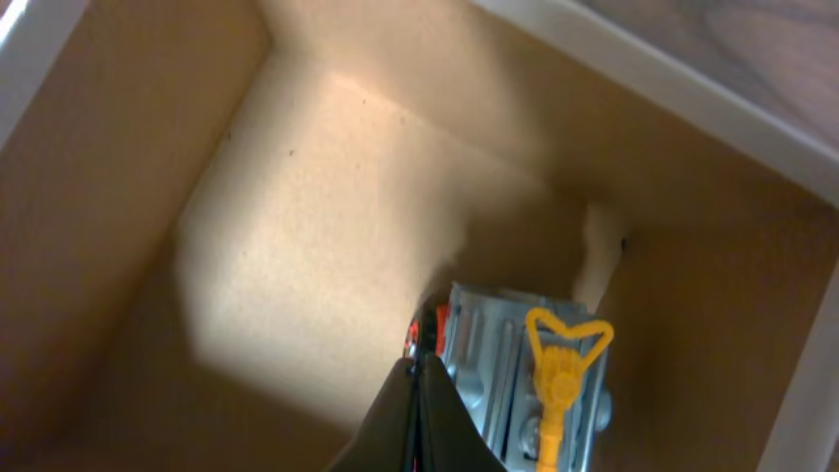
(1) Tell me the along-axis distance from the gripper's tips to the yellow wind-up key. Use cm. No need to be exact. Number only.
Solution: 2
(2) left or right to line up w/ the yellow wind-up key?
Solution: right
